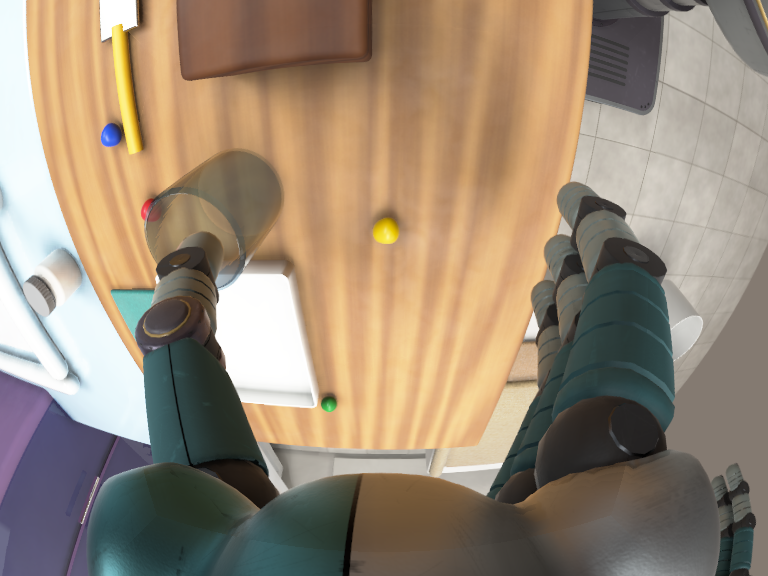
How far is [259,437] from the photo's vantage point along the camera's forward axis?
21.85 inches

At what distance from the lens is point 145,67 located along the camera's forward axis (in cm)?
20.4

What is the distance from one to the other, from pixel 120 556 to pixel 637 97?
1.151 meters

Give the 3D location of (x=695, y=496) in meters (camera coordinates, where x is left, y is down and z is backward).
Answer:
(-0.046, 0.031, -0.027)

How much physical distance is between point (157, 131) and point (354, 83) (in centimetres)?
19.1

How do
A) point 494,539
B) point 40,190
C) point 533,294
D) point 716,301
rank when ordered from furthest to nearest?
point 716,301
point 40,190
point 533,294
point 494,539

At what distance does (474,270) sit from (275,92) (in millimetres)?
252

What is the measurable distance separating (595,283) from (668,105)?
1.503m

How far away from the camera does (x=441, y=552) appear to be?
29 mm

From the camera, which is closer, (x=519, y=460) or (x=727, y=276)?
(x=519, y=460)

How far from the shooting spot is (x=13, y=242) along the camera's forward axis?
31.0 cm

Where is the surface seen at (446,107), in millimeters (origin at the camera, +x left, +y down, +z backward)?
(-51, -146, -242)

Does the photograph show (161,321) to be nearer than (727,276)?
Yes

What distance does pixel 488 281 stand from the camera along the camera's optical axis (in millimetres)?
343

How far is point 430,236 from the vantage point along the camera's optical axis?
0.313 meters

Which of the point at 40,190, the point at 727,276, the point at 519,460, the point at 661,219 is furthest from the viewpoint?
the point at 727,276

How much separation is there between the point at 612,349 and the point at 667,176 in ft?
5.284

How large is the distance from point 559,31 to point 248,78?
0.261 metres

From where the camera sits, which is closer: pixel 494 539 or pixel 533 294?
pixel 494 539

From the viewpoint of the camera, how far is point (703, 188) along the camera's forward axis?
41.03 inches

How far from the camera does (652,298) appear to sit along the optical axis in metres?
0.079

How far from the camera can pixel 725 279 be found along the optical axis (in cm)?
134.9

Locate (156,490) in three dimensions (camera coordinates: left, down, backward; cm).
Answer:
(4.3, 3.8, -4.5)
